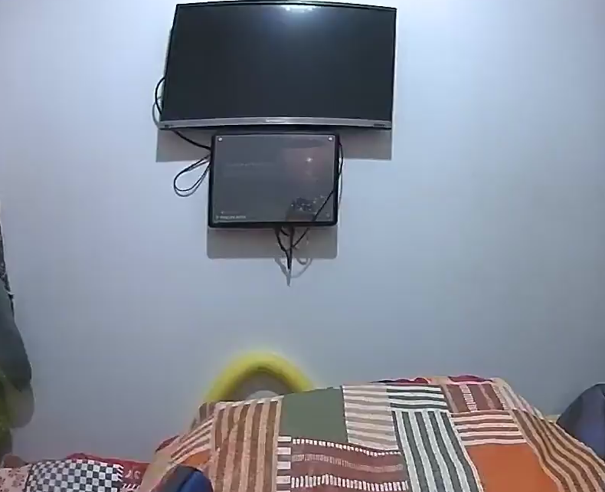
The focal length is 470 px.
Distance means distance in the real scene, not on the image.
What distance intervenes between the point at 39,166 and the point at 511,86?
1.671 meters

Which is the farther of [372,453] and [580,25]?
[580,25]

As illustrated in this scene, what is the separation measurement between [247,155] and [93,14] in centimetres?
85.6

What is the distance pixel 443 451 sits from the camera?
0.667 m

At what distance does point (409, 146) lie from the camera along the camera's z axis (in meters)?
1.515

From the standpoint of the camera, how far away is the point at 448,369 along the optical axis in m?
1.537

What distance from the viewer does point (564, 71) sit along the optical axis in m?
1.539

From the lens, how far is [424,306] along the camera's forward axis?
1529 millimetres

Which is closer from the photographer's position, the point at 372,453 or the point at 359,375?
the point at 372,453

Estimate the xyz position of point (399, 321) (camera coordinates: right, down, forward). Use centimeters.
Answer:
(32.0, 24.9, 152.4)

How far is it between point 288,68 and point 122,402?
3.946 feet

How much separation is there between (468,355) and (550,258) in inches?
18.76

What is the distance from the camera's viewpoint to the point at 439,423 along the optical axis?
2.437 ft

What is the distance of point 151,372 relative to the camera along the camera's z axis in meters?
1.486

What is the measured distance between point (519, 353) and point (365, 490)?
3.898 ft

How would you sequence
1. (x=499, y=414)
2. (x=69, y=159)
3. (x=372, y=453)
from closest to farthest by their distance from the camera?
(x=372, y=453) < (x=499, y=414) < (x=69, y=159)

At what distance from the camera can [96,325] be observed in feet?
4.830

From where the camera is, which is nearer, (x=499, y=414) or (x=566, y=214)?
(x=499, y=414)

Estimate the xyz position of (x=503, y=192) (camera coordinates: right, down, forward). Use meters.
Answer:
(0.686, -0.204, 1.535)

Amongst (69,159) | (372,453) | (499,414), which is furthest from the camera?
(69,159)

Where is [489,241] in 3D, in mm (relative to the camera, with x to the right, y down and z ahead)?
(638, -29, 1535)

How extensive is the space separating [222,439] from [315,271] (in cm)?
86.5

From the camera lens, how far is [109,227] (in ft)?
4.823
